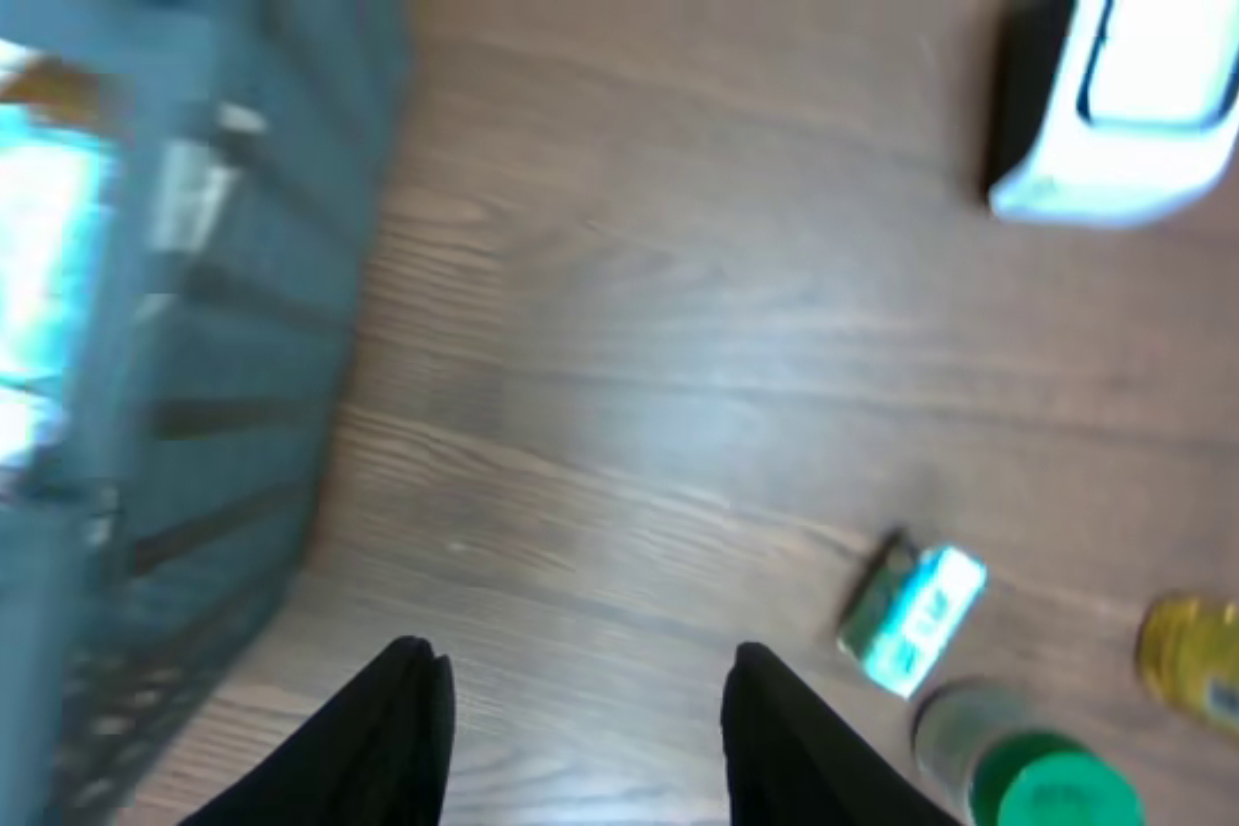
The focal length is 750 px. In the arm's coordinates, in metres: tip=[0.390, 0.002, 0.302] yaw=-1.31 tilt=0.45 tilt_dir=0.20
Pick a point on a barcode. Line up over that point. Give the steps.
Barcode: pixel (1235, 707)
Spot straight below the gripper: (558, 472)
Offset right in the picture ≈ 0.316 m
Offset up in the picture ≈ -0.103 m
Picture right, in the arm's axes = (cos(yaw), sin(yaw)) = (cos(-1.31), sin(-1.31)) = (0.258, -0.966)
Picture up, in the arm's axes = (-sin(yaw), cos(yaw)) = (0.966, 0.258)
Move = offset right × picture right + offset up × picture up = 0.316 × (0.258, -0.966) + (-0.103) × (0.966, 0.258) = (-0.018, -0.332) m
Target = tip + move = (0.390, 0.002) + (-0.018, -0.332) = (0.372, -0.330) m
Length of the move = √((-0.018)² + (-0.332)²) = 0.332 m
Lined up before moving (within 0.02 m)? 0.332 ≥ 0.02, so no
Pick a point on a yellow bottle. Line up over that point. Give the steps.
Yellow bottle: pixel (1221, 655)
Spot straight below the gripper: (558, 472)
Offset right in the picture ≈ 0.322 m
Offset up in the picture ≈ -0.083 m
Picture right, in the arm's axes = (cos(yaw), sin(yaw)) = (cos(-1.31), sin(-1.31)) = (0.258, -0.966)
Picture up, in the arm's axes = (-sin(yaw), cos(yaw)) = (0.966, 0.258)
Move = offset right × picture right + offset up × picture up = 0.322 × (0.258, -0.966) + (-0.083) × (0.966, 0.258) = (0.003, -0.332) m
Target = tip + move = (0.390, 0.002) + (0.003, -0.332) = (0.393, -0.330) m
Length of the move = √(0.003² + (-0.332)²) = 0.332 m
Lined up before moving (within 0.02 m)? 0.332 ≥ 0.02, so no
